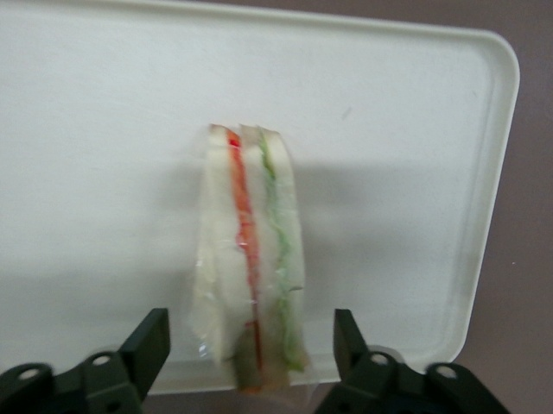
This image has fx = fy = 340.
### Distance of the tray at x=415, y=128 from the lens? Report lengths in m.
Approximately 0.238 metres.

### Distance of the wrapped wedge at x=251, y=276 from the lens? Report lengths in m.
Approximately 0.176 metres.

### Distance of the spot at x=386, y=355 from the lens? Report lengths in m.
Approximately 0.109 metres.

